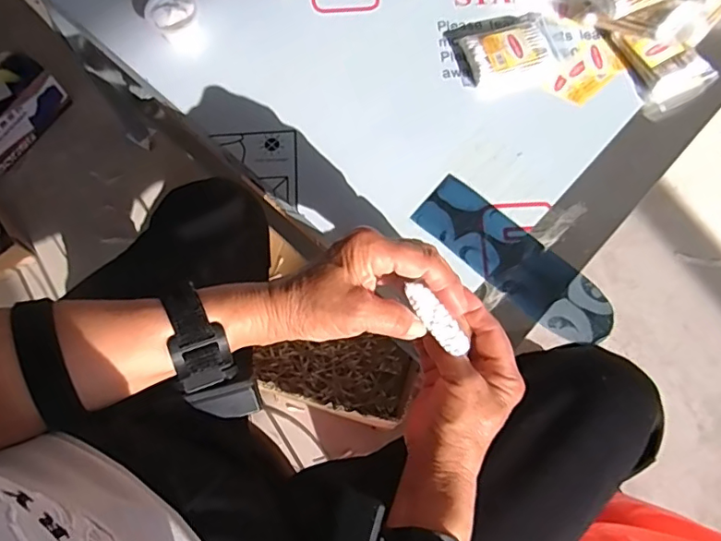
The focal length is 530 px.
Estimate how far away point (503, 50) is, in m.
0.512
